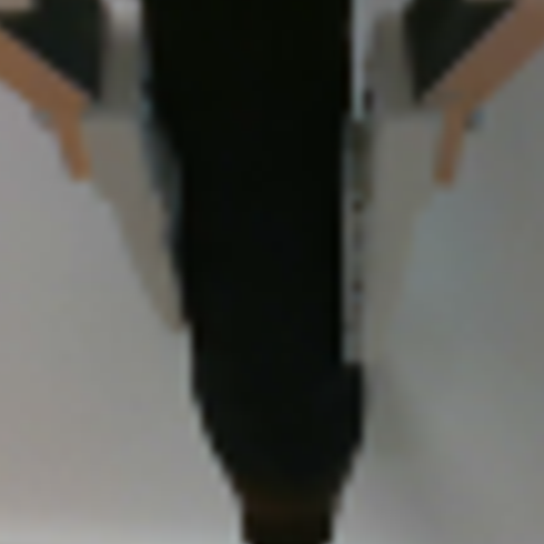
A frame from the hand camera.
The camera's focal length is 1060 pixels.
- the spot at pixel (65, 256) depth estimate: 0.301 meters
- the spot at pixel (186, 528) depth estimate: 0.354 meters
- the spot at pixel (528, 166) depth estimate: 0.288 meters
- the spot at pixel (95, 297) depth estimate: 0.308 meters
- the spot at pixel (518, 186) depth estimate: 0.292 meters
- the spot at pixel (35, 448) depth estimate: 0.338 meters
